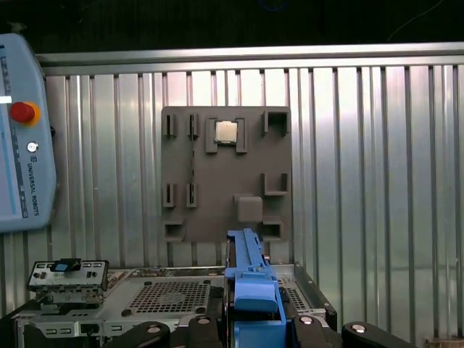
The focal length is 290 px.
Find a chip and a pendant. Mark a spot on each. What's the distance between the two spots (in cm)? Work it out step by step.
Chip: at (225, 131), depth ≈ 44.5 cm
Pendant: at (18, 145), depth ≈ 42.7 cm
Gap in the image plane ≈ 31.1 cm
Depth gap = 44.5 - 42.7 = 1.8 cm
Total distance = √(gap in the image plane² + depth gap²) = √(31.1² + 1.8²) = 31.2 cm
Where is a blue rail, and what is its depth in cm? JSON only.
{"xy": [250, 279], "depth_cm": 13.1}
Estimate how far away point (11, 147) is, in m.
0.428
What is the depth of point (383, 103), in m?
0.467
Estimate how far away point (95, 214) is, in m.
0.465
